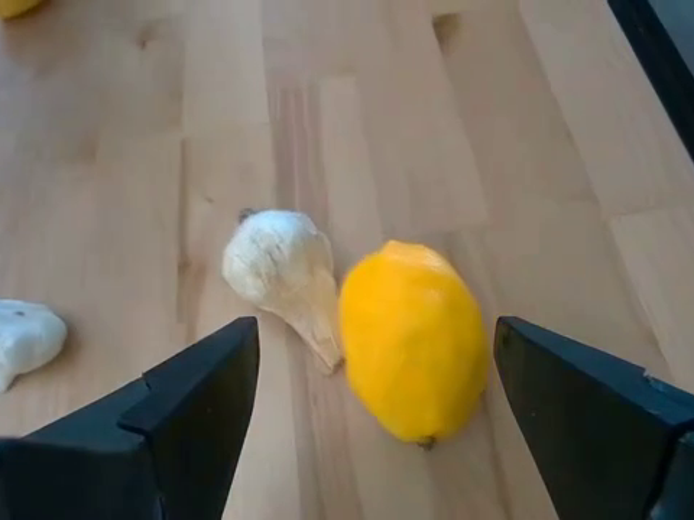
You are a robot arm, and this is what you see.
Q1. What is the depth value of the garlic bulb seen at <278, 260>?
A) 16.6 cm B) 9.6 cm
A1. A

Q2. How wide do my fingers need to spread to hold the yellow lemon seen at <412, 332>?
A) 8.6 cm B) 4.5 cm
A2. B

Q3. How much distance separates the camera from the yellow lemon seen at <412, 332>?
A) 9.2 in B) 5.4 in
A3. B

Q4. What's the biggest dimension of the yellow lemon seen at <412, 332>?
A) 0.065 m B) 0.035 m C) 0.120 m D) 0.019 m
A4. A

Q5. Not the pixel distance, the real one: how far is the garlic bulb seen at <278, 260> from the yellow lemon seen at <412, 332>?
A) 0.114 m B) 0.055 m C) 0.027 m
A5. B

